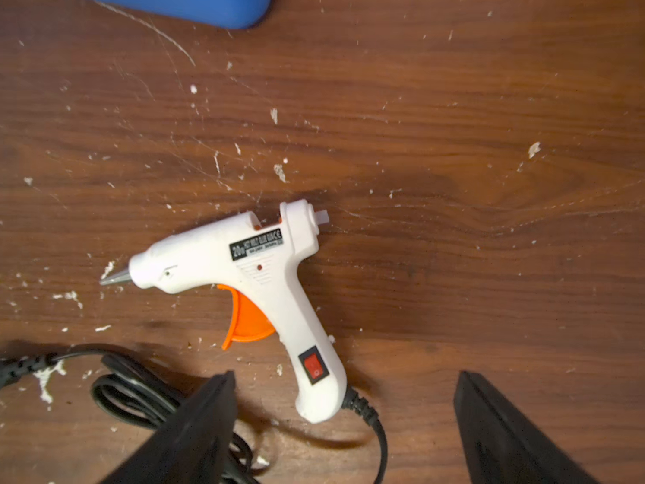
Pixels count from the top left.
Where's the glue gun near (247, 257) relative to you, gripper frame, all three ways?
Options: 5.3 cm right, 0.2 cm up and 7.4 cm forward | 5.3 cm left, 0.2 cm up and 7.4 cm forward
5.3 cm left, 0.2 cm up and 7.4 cm forward
